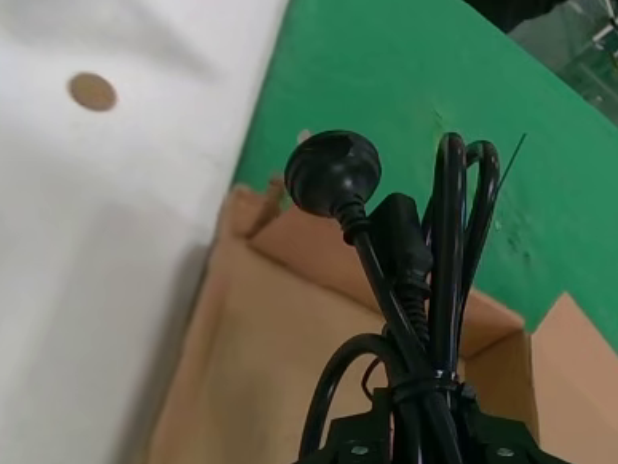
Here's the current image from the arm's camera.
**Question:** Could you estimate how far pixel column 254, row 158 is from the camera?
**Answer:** ~400 millimeters

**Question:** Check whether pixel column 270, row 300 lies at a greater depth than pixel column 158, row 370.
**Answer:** yes

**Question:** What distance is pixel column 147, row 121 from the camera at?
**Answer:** ~370 millimeters

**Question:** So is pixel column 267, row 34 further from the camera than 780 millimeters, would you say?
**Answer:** no

